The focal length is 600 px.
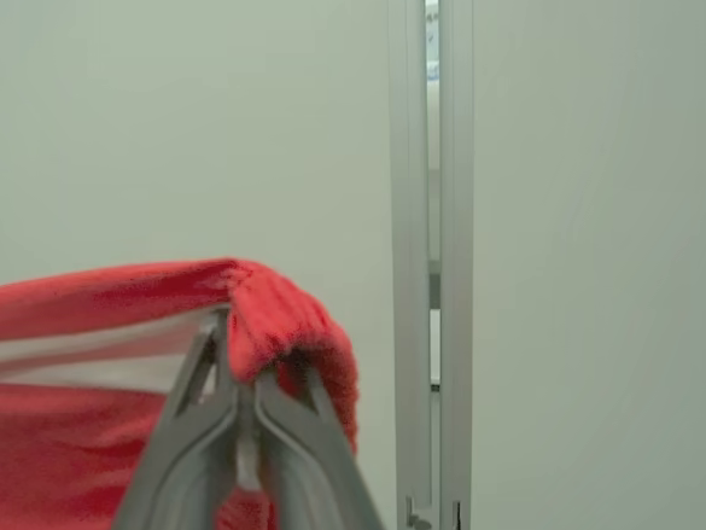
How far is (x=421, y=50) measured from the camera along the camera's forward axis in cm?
54.6

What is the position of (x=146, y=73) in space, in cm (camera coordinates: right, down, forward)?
(-21.7, -20.6, 60.7)

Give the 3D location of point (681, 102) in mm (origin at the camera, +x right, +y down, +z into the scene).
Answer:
(242, -122, 502)

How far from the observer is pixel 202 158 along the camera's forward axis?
0.610 metres

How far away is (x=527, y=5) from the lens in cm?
52.2

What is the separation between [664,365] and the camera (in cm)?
52.6

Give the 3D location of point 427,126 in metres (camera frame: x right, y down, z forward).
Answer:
(0.064, -0.123, 0.554)

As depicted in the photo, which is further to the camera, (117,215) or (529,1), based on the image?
(117,215)

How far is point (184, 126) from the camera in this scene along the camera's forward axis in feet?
2.002

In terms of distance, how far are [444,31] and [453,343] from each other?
27.3cm

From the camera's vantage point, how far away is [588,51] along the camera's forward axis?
51.5 centimetres

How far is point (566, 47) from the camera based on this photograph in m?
0.519

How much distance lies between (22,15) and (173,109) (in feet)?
0.696

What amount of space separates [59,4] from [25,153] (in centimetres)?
17.6

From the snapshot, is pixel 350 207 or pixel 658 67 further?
pixel 350 207

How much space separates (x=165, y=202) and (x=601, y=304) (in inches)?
16.65

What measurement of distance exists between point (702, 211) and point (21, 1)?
681mm

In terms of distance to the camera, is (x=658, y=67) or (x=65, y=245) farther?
(x=65, y=245)

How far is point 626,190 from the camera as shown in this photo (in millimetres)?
518

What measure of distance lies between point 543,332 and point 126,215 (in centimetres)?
43.8

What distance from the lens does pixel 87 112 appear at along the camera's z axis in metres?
0.625
